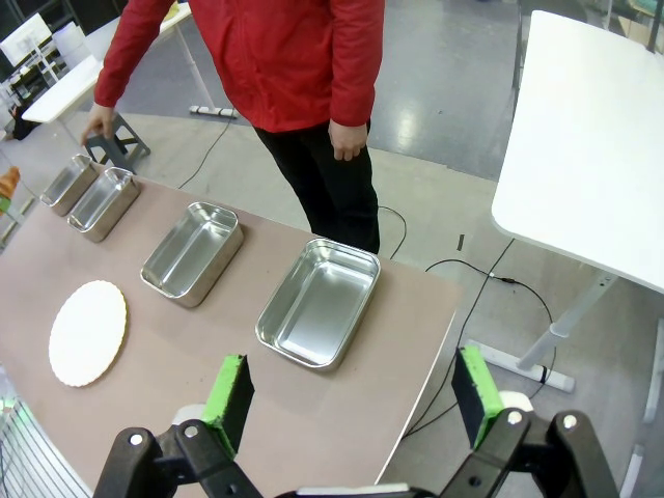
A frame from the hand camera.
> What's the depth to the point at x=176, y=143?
It's about 2489 millimetres away.
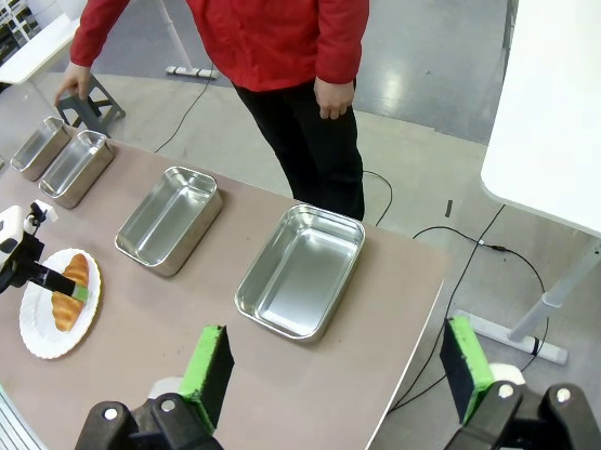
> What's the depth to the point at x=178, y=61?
It's about 2791 millimetres away.
